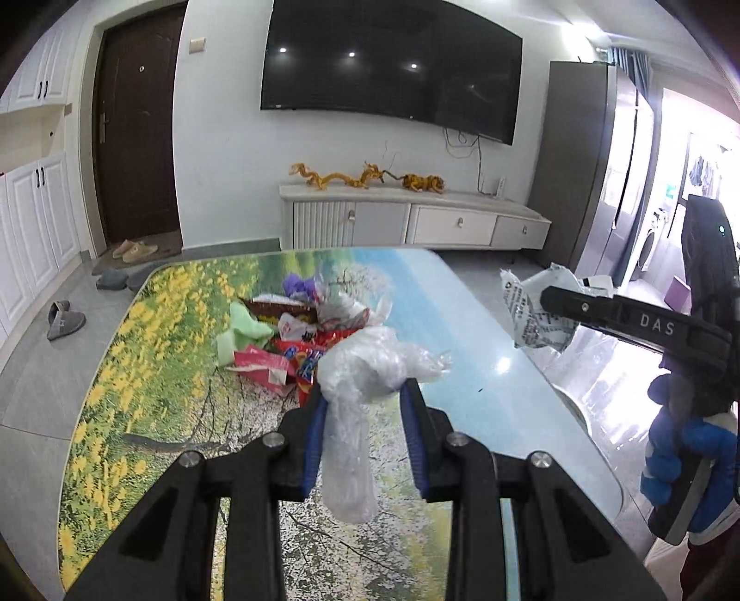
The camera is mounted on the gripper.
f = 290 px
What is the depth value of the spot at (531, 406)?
Roughly 0.9 ft from the viewpoint.
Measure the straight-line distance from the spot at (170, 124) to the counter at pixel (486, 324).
About 7.5 ft, straight-line.
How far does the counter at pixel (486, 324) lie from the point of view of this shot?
Its depth is about 1.3 ft.
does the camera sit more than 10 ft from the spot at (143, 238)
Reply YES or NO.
NO
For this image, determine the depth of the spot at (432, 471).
I'd say 0.2 ft.
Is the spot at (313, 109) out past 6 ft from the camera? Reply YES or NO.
NO
